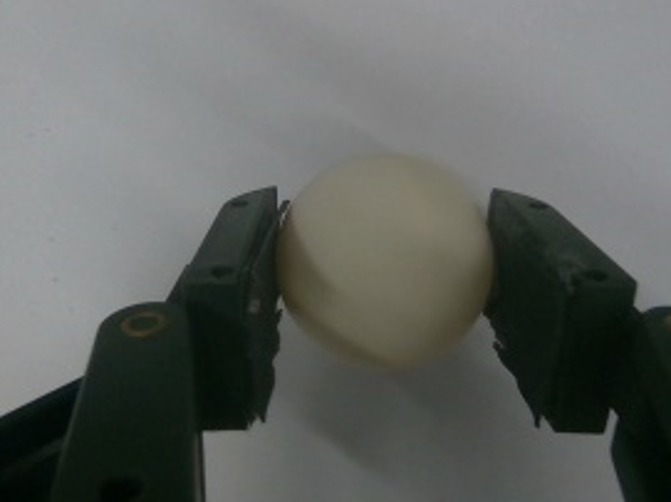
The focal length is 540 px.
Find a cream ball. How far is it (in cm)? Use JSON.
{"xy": [382, 263], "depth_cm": 8.8}
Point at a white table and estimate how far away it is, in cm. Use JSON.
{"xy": [53, 58], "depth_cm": 15.6}
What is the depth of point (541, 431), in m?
0.133
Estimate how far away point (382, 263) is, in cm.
8.8
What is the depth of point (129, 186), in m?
0.146
